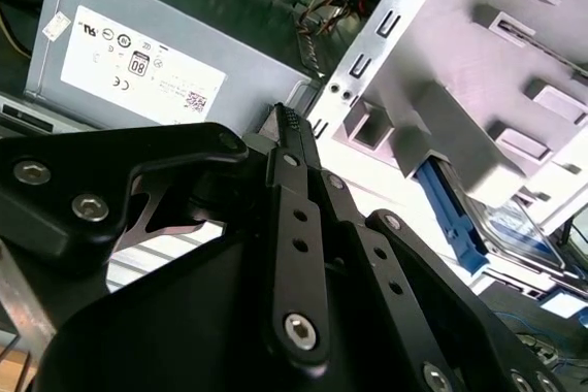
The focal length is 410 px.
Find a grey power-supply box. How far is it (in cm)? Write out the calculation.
Position in the image: (151, 37)
Edges: (41, 13), (308, 71)
Size in pixels = sqrt((308 - 41)^2 + (71 - 13)^2) = 273 px
True size: about 13.4 cm
Depth = focal length * true size / size in pixels = 410 * 13.4 / 273 = 20.1 cm
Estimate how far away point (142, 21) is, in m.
0.195
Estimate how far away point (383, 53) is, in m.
0.184
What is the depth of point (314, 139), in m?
0.148
